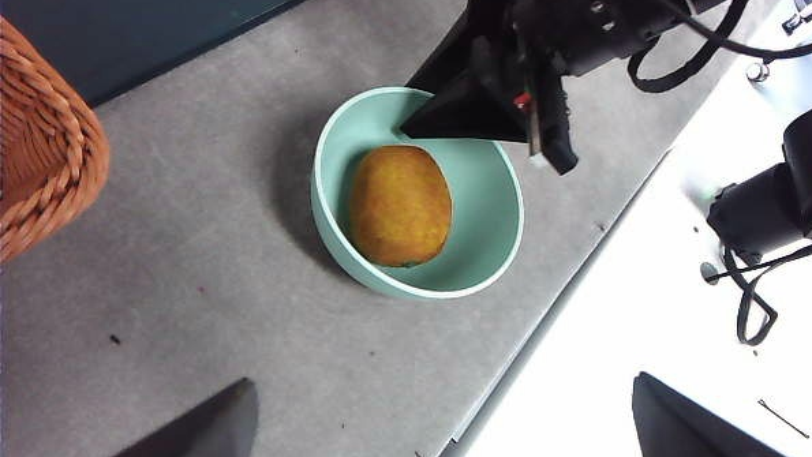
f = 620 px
How should I move, left or right, to get my gripper in line with the yellow-green fruit at (401, 201)? Answer in a sentence.
Answer: With the gripper as reference, the yellow-green fruit at (401, 201) sits to the left.
How far left or right of the fingertips is the bowl at (478, 255) (meters)? Answer in a sentence.
Answer: Measured left/right from the fingertips, the bowl at (478, 255) sits 0.016 m right.
What's the approach distance from the fingertips to the yellow-green fruit at (401, 201) (meters)? Answer in a sentence.
Answer: The fingertips would come level with the yellow-green fruit at (401, 201) after a forward move of 0.207 m.
